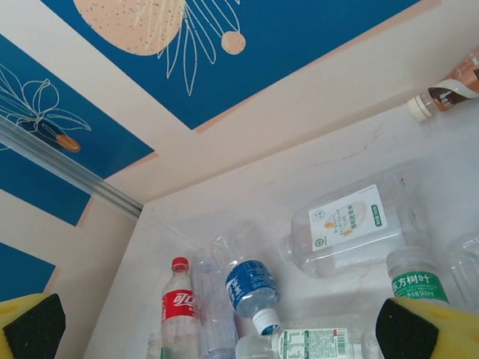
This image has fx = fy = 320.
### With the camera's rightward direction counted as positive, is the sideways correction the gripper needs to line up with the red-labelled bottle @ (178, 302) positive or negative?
negative

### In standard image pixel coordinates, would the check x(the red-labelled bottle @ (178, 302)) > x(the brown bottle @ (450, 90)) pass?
no

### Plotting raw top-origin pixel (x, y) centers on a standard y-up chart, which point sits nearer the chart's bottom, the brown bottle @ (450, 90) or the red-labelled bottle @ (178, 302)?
the brown bottle

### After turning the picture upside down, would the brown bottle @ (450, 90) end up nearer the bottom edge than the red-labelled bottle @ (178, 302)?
yes

